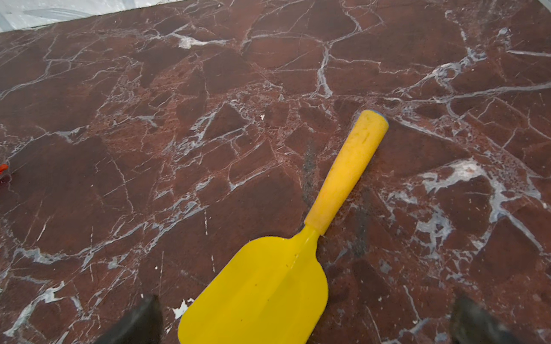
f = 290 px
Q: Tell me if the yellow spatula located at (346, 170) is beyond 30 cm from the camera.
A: no
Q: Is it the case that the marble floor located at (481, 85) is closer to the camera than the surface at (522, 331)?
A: no
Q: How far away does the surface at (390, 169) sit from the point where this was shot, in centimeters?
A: roughly 23.5 cm
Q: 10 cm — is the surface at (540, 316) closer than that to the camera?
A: no
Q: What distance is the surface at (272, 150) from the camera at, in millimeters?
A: roughly 267 mm
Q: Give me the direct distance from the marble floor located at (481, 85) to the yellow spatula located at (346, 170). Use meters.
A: roughly 0.171 m
